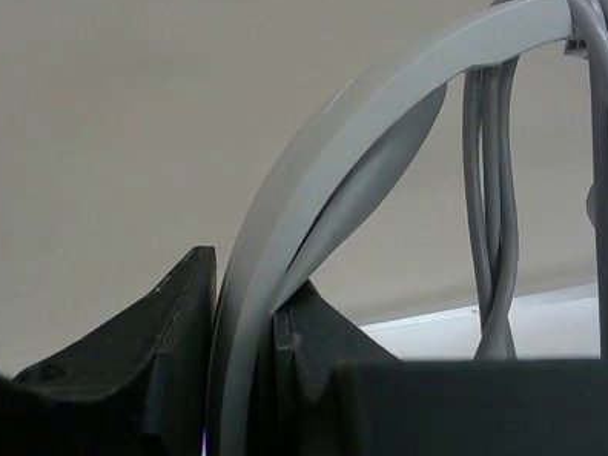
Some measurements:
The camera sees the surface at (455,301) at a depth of eighty-three centimetres.
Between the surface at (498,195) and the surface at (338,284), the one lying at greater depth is the surface at (338,284).
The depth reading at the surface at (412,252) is seventy-three centimetres.
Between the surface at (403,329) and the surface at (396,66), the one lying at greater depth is the surface at (403,329).
